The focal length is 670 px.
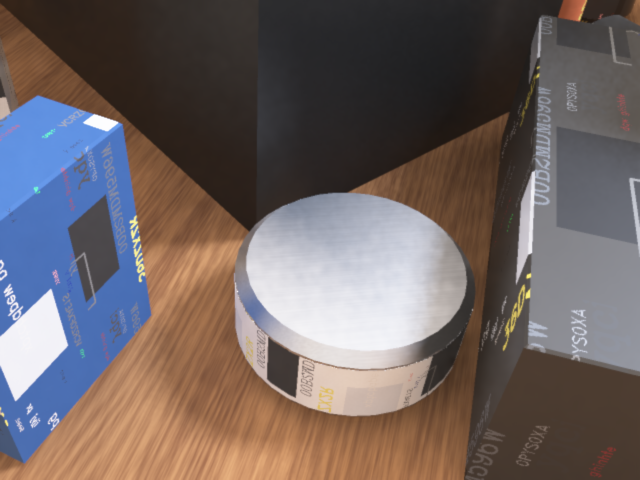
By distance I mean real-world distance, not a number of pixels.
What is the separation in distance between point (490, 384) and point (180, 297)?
123mm

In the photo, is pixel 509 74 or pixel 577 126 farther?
pixel 509 74

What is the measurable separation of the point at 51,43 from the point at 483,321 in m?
0.296

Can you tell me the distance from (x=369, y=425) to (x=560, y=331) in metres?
0.082

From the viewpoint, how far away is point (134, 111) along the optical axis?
13.25 inches

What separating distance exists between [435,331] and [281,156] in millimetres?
100

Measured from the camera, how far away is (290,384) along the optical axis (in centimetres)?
22.0

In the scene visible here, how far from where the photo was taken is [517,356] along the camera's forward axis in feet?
0.565

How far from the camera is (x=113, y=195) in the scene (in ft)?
0.667

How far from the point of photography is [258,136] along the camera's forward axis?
255 millimetres

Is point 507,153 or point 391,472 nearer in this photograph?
point 391,472

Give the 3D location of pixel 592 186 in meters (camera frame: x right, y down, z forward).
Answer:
(0.089, -0.017, 0.217)

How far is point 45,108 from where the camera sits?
19.7 cm

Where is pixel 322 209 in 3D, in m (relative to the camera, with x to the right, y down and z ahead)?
(0.001, -0.012, 0.253)

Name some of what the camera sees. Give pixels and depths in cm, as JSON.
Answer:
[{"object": "can", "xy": [351, 303], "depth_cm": 21.9}]

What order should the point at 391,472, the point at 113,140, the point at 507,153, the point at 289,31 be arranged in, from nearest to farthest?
the point at 113,140 → the point at 391,472 → the point at 289,31 → the point at 507,153

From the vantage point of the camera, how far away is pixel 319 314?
8.46 inches

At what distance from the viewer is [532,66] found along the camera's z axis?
0.294 metres
